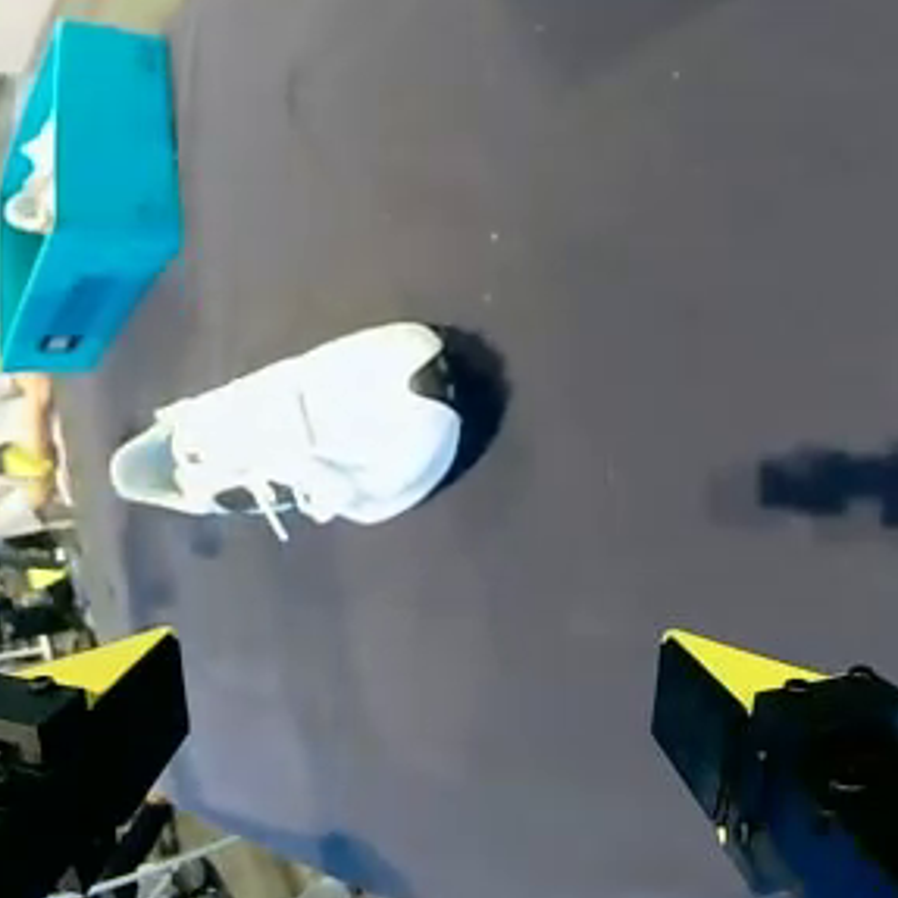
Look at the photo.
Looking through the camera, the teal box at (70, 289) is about 62.9 centimeters away.
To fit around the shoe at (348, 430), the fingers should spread 9.0 centimeters.
